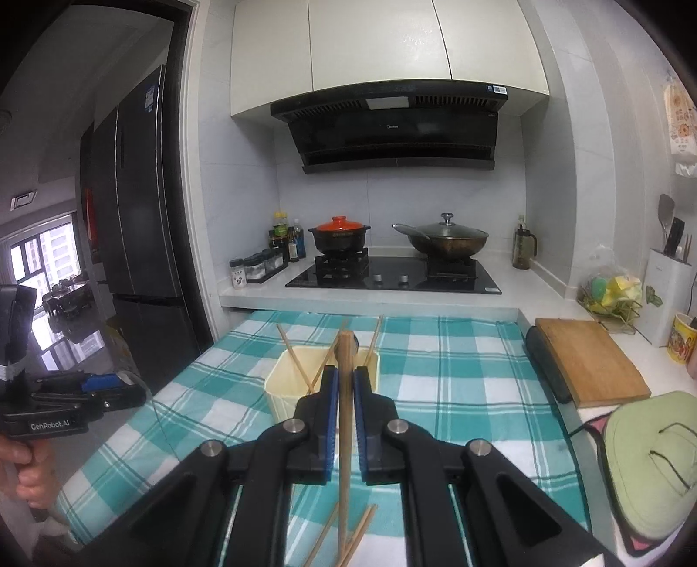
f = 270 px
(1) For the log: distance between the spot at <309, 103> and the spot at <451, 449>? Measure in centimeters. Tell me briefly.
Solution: The distance separating the spot at <309, 103> and the spot at <451, 449> is roughly 103.1 cm.
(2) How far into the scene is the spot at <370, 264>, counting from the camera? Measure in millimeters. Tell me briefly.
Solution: Measured from the camera, the spot at <370, 264> is 1107 mm away.
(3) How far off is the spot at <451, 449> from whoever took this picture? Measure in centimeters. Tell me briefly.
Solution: Relative to the camera, the spot at <451, 449> sits at a depth of 6.5 cm.
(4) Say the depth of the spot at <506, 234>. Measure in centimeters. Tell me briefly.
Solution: Looking through the camera, the spot at <506, 234> is about 105.6 cm away.
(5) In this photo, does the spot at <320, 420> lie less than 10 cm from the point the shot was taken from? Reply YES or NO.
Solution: YES
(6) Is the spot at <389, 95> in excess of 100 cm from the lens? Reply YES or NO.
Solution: NO
